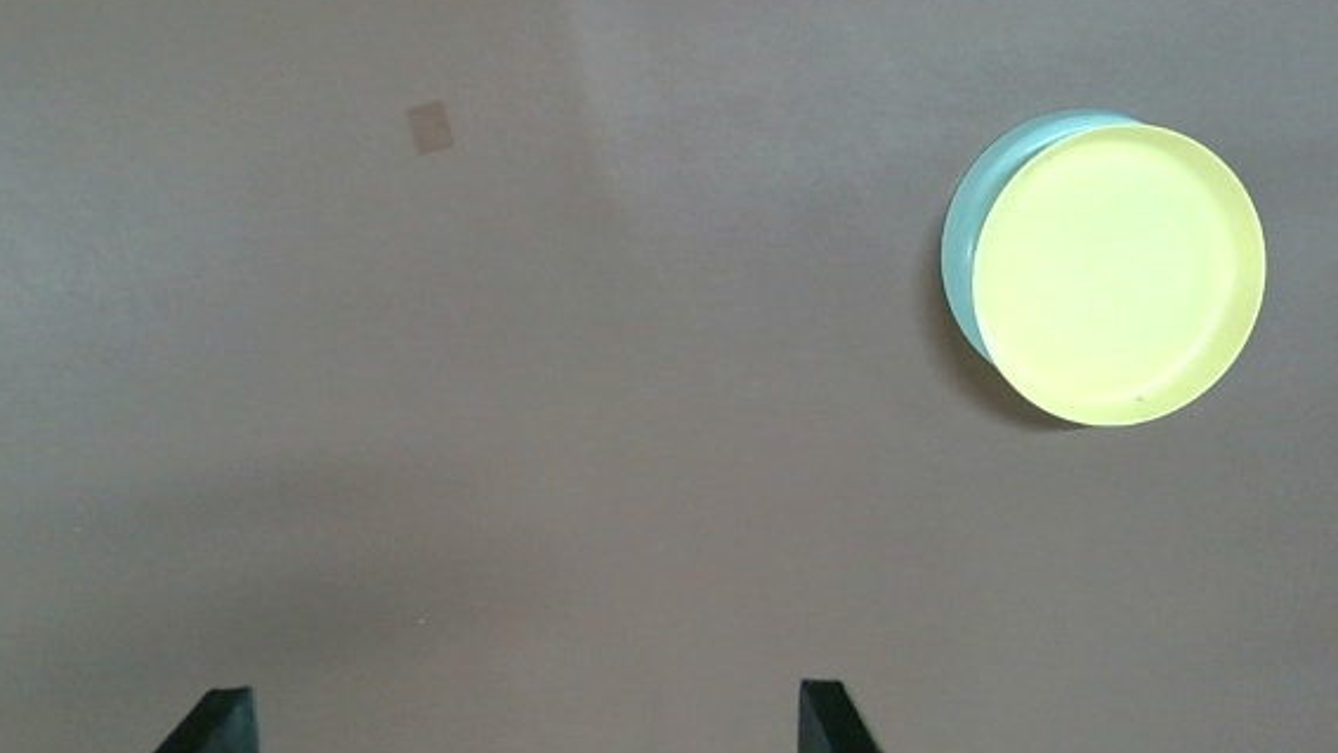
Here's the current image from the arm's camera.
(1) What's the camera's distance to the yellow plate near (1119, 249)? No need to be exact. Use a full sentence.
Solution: The camera is separated from the yellow plate near (1119, 249) by 23 in.
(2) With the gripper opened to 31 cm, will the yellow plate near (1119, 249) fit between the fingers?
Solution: yes
